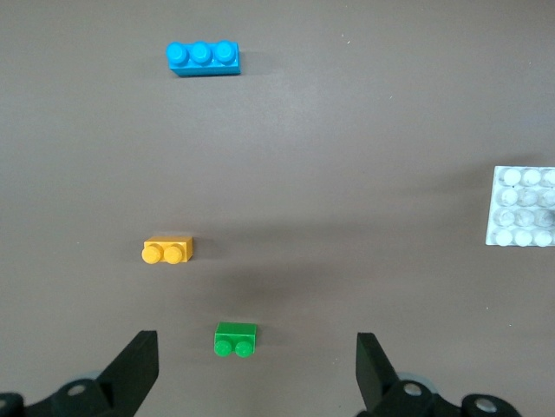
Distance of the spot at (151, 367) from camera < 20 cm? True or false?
True

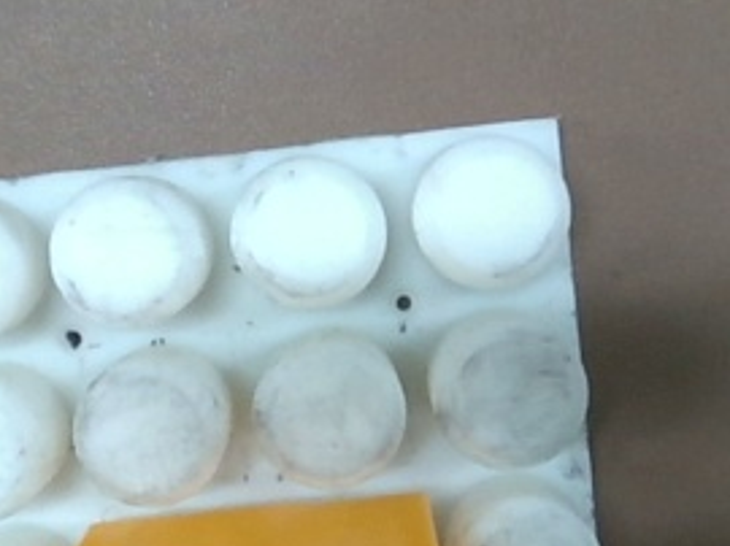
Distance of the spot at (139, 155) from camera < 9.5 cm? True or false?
False

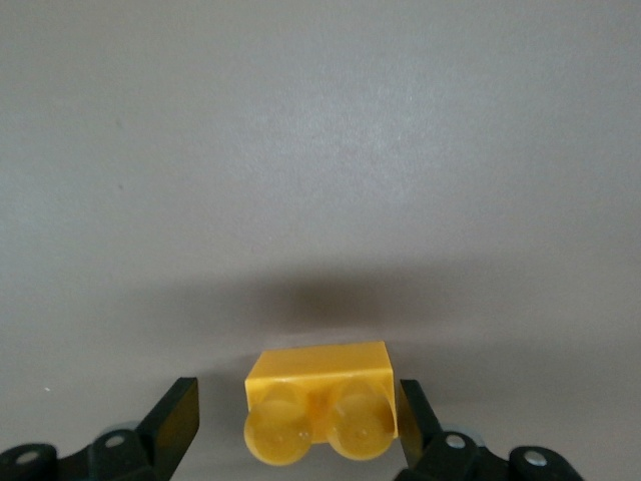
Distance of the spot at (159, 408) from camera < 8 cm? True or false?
False

